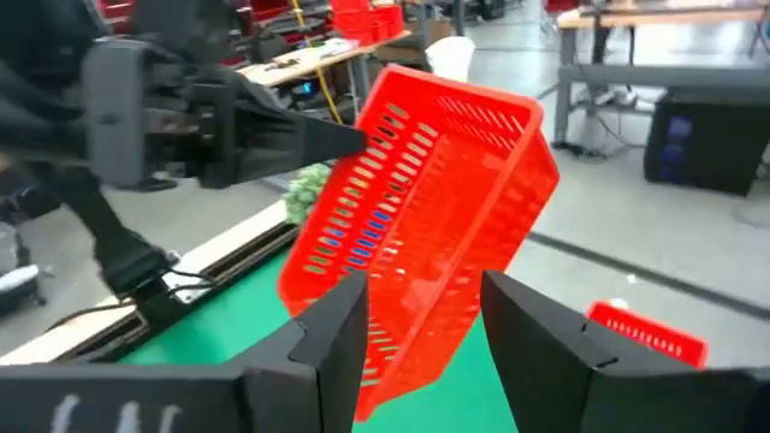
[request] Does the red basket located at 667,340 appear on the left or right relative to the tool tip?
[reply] right
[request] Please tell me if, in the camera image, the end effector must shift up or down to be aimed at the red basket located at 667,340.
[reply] down
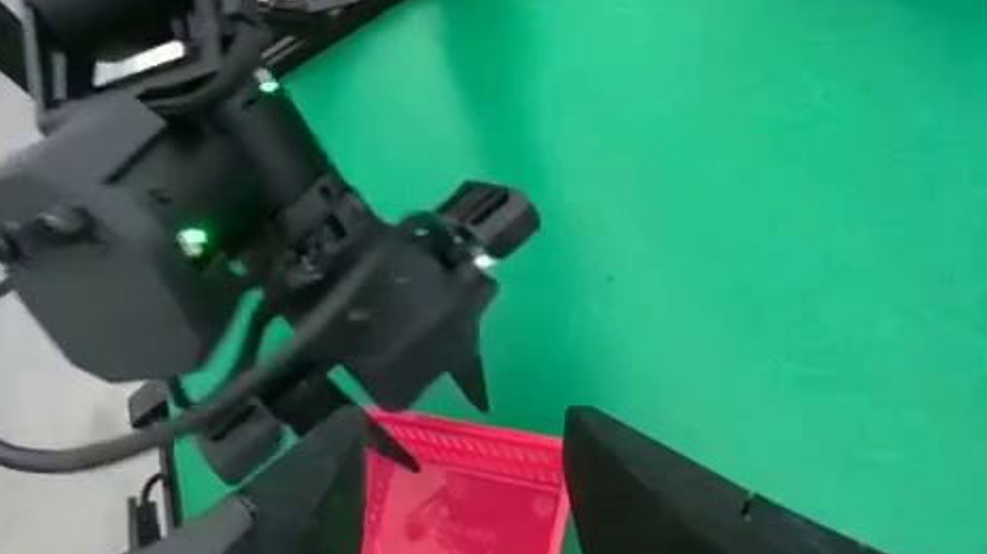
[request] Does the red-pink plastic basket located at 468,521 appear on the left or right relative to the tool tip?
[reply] right
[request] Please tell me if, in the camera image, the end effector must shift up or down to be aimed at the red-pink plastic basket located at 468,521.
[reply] down
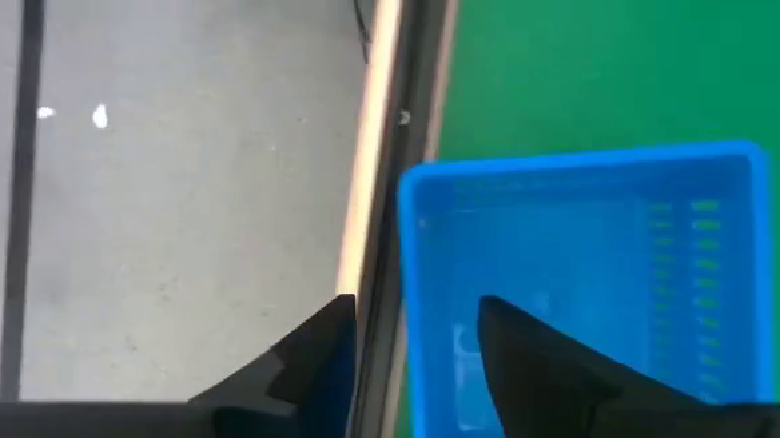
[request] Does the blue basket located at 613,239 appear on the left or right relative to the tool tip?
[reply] right
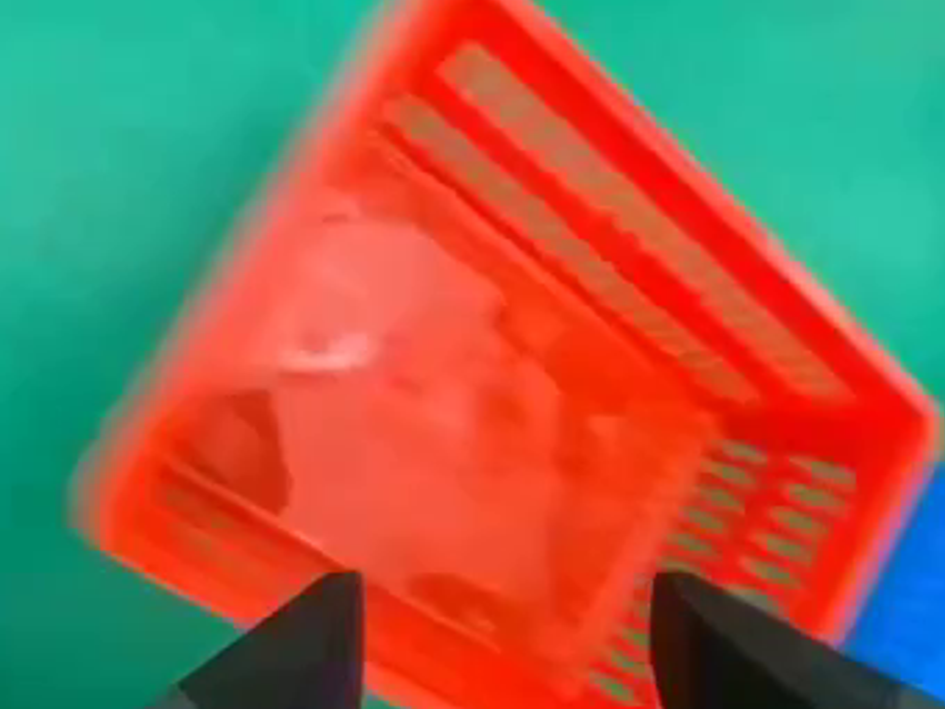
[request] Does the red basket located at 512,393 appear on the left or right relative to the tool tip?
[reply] right
